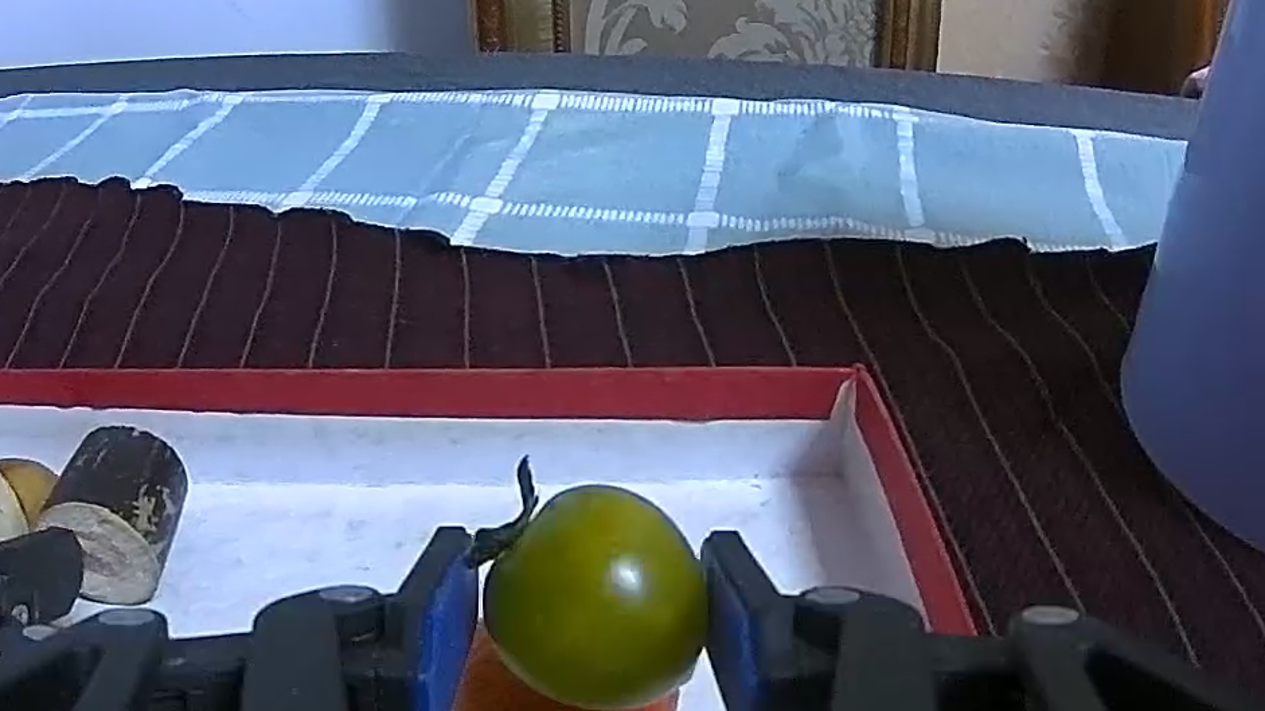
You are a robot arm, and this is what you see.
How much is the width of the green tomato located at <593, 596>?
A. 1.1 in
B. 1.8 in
A. 1.1 in

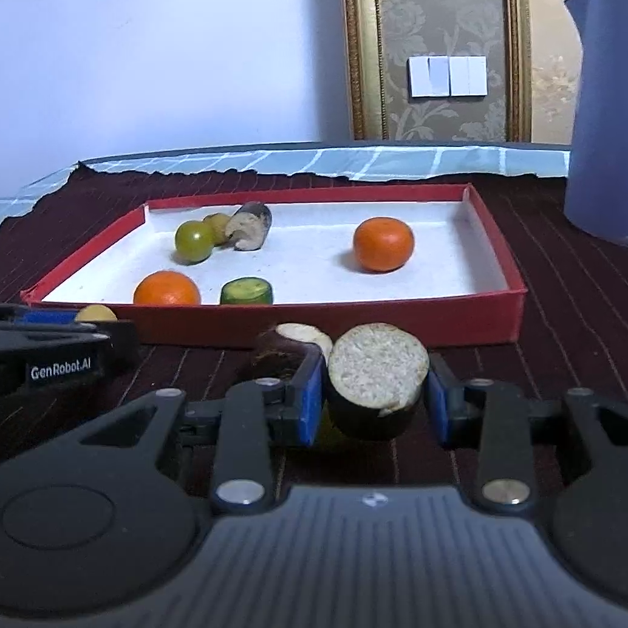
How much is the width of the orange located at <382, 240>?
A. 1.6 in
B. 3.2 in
A. 1.6 in

